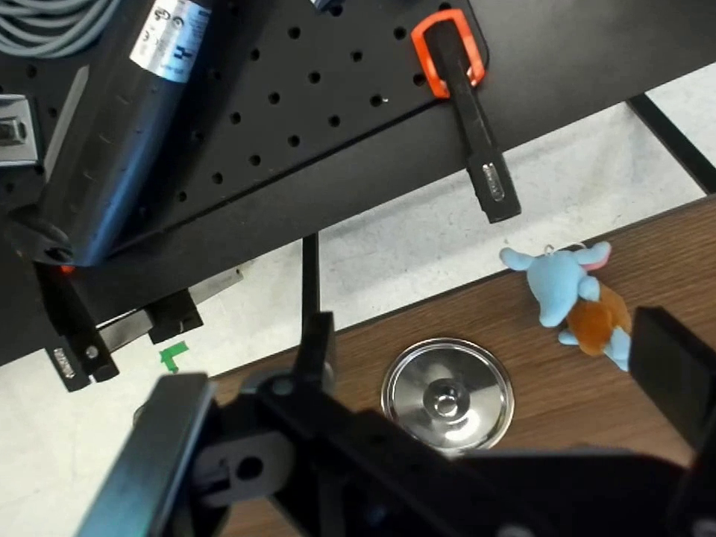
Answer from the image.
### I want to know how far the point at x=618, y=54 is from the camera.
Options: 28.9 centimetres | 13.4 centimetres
28.9 centimetres

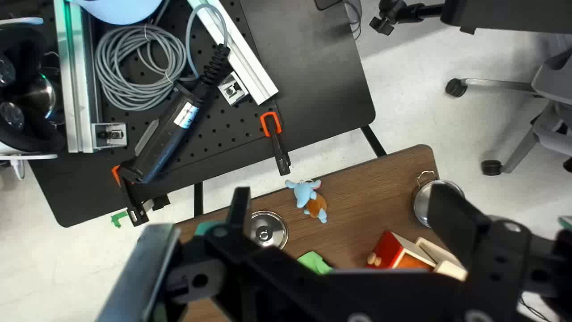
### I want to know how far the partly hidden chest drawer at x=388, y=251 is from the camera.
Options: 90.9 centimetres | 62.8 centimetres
62.8 centimetres

